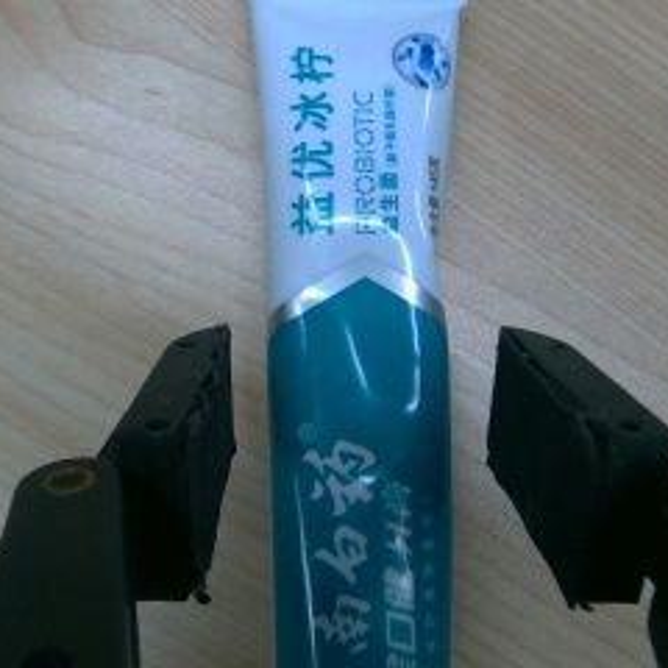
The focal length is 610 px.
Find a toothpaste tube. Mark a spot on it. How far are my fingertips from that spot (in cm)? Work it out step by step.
Where the fingertips would meet: pixel (357, 380), depth ≈ 11.2 cm
Toothpaste tube: pixel (354, 54), depth ≈ 11.7 cm
Forward = object depth − fingertip depth = 11.7 − 11.2 = 0.5 cm
Right of the fingertips ≈ 0.0 cm
Down from the fingertips ≈ -6.3 cm
Straight-line distance = √(forward² + right² + down²) = √(0.5² + 0.0² + (-6.3)²) = 6.3 cm
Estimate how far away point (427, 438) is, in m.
0.11
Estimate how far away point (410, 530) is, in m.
0.11
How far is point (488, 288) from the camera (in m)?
0.13
